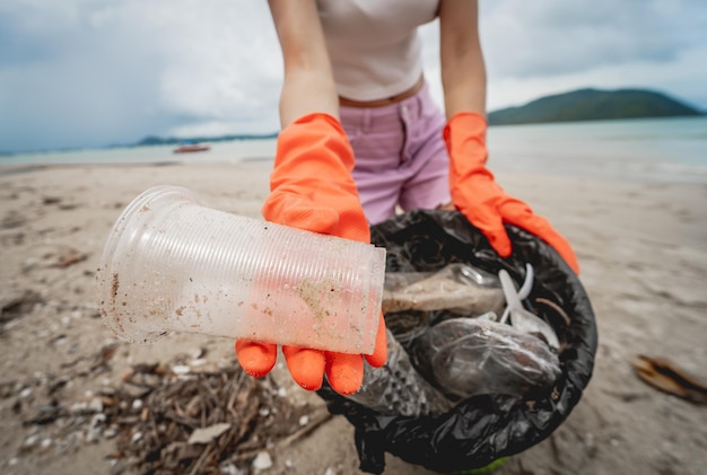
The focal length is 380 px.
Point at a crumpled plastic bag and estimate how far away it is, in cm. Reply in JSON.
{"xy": [483, 359], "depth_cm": 33.6}
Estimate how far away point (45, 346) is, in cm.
49.6
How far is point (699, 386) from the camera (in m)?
0.440
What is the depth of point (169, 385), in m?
0.450
